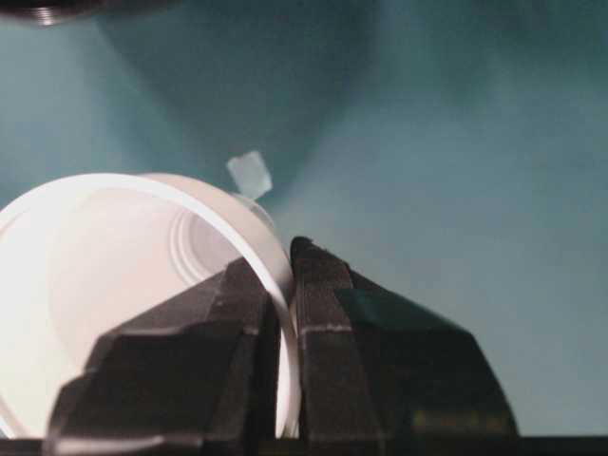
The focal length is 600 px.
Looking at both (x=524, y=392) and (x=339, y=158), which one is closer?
(x=339, y=158)

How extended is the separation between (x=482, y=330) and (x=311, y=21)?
0.135 metres

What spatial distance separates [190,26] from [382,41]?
0.066 meters

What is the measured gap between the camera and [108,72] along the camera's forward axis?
212 mm

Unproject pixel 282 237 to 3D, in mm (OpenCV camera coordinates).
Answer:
(-13, -7, 231)

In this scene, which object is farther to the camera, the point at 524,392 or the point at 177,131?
the point at 524,392

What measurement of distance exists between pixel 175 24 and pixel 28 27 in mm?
53

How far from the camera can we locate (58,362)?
0.135 meters

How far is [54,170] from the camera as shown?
228 millimetres

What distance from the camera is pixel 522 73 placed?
0.201 metres

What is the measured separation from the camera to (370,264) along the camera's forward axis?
0.234 meters

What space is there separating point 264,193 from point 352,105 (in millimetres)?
46

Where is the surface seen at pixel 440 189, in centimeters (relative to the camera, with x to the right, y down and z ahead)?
(4.6, -2.5, 22.0)

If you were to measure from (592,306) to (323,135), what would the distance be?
12.5 cm

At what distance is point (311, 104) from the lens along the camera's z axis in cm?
21.1

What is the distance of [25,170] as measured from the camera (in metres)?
0.230

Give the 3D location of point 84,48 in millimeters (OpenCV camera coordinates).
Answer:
(-82, -74, 209)

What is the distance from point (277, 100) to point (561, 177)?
0.349 ft

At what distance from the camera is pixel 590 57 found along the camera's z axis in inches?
7.78

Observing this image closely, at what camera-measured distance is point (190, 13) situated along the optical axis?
0.664 ft

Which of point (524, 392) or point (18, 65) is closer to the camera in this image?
point (18, 65)
